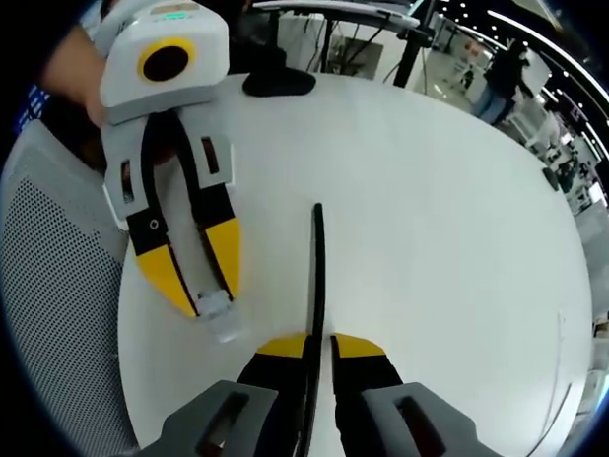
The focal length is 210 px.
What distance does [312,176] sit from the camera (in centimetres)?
17.6

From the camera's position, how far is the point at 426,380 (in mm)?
104

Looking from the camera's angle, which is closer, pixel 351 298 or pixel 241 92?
pixel 351 298

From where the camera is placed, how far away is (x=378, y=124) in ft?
0.739

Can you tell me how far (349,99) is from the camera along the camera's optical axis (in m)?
0.248

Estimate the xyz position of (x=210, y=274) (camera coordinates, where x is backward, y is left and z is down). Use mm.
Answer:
(-133, 66, 31)

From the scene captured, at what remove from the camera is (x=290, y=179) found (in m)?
0.173

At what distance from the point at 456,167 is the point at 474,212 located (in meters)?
0.067

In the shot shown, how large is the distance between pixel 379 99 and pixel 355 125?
10.3 cm

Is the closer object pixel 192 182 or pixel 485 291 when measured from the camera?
pixel 192 182

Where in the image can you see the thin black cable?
[320,275]

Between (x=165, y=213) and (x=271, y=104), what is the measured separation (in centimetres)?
18.0

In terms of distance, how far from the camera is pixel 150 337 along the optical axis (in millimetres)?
106

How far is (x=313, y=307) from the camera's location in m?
0.128

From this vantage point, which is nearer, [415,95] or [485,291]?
[485,291]

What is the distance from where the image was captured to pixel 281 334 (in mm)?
119

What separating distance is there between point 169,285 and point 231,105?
0.232m

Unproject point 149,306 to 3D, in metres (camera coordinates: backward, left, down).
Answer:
(-0.116, 0.117, 0.057)
